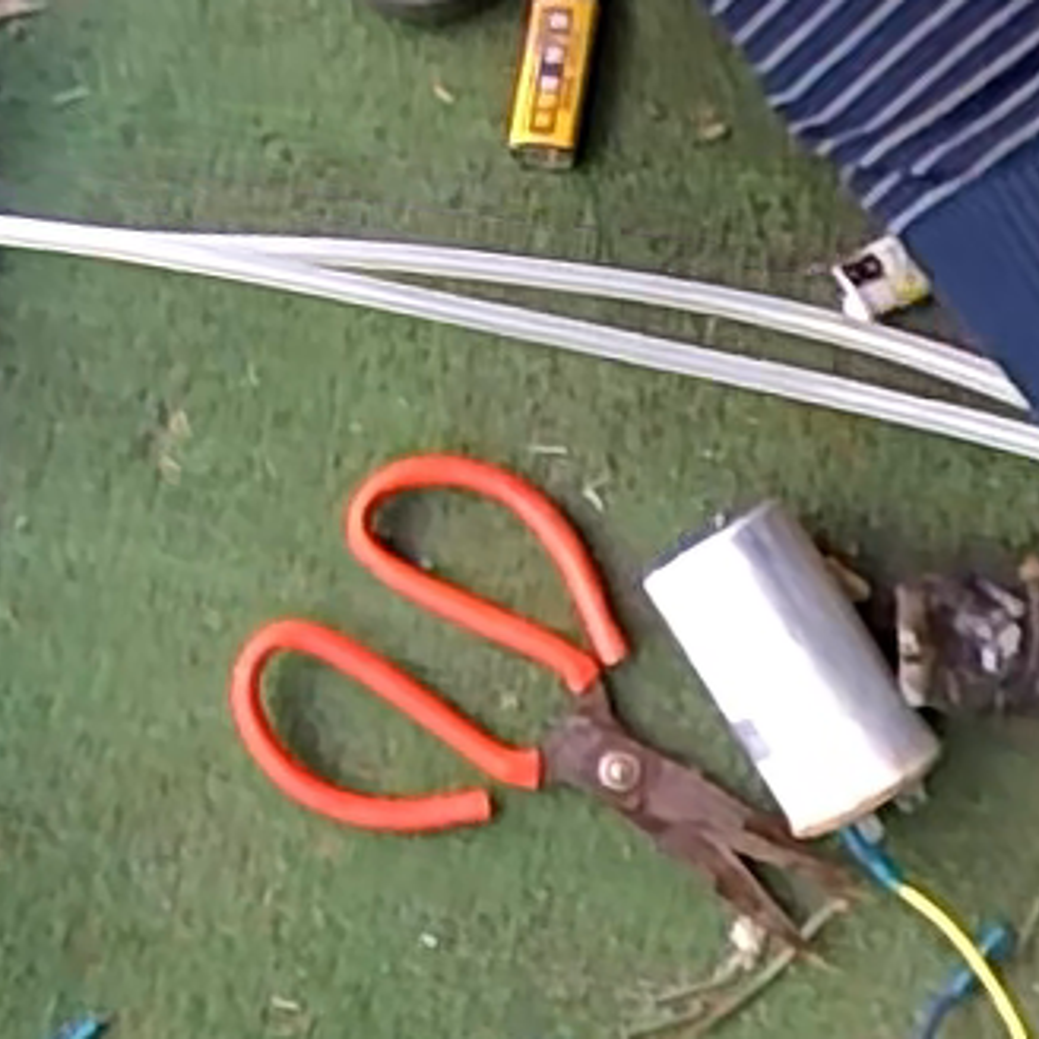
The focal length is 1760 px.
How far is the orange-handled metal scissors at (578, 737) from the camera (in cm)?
54.4
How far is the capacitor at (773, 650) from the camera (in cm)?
53.2
